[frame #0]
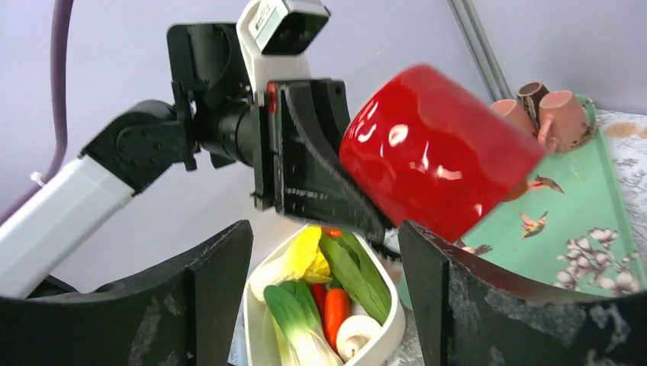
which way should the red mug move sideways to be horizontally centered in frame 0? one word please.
left
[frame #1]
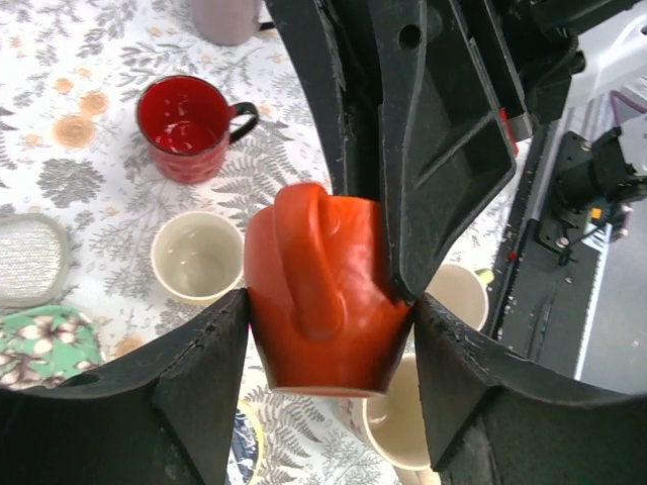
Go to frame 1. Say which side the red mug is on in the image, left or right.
left
